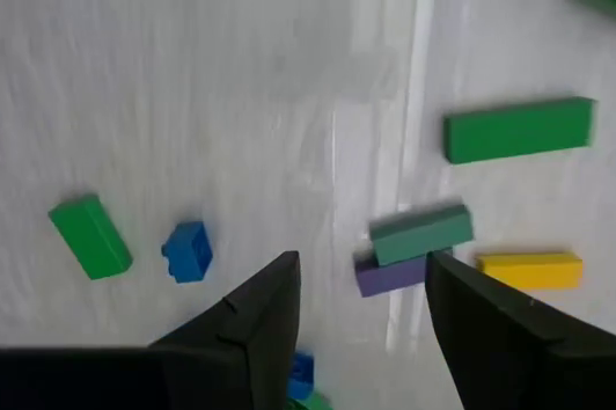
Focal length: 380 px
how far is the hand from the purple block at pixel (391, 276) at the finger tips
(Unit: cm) 18 cm
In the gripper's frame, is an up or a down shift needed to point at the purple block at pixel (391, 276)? down
